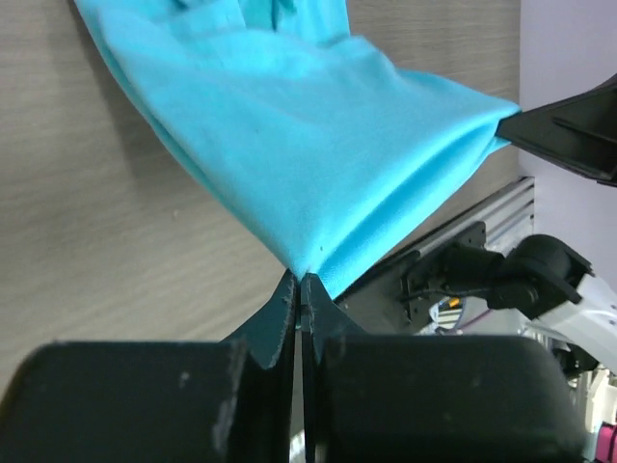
Which is at a greater distance from the camera, the spot at (209, 283) or the spot at (349, 109)?
Answer:
spot at (209, 283)
Any idea how far the cloth near (318, 135) is from the spot at (12, 308) (cm)? Number only.
Answer:
19.4
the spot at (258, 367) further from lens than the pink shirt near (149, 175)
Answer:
Not found.
